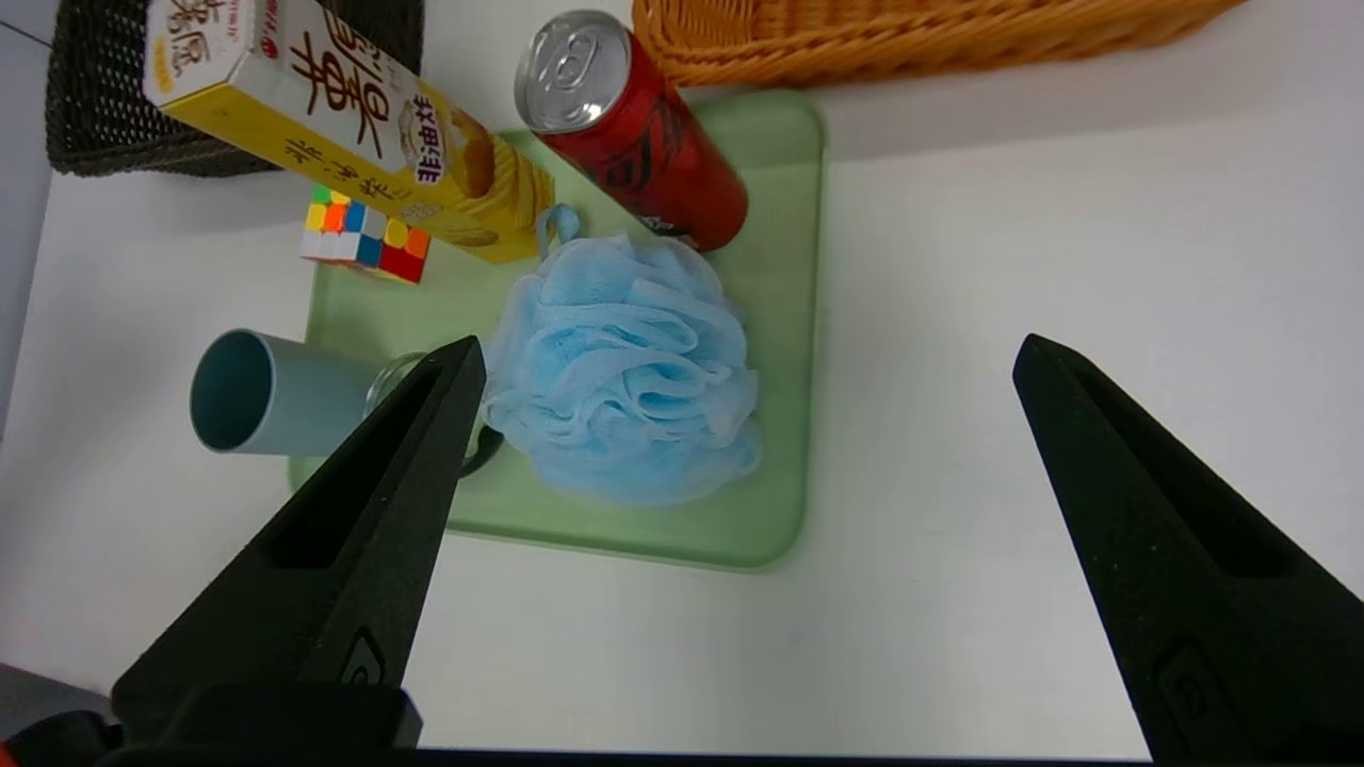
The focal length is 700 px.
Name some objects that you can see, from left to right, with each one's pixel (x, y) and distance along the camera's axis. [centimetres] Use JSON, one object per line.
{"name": "black wicker basket", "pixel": [99, 120], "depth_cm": 55.6}
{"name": "blue cup", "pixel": [253, 392], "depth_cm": 41.8}
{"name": "yellow snack box", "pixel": [287, 83], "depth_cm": 26.6}
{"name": "rubik's cube", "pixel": [339, 229], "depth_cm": 44.0}
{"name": "red soda can", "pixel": [585, 85], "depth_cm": 26.8}
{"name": "blue mesh bath sponge", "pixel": [617, 366], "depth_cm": 29.4}
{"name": "green tray", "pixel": [775, 140], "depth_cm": 39.6}

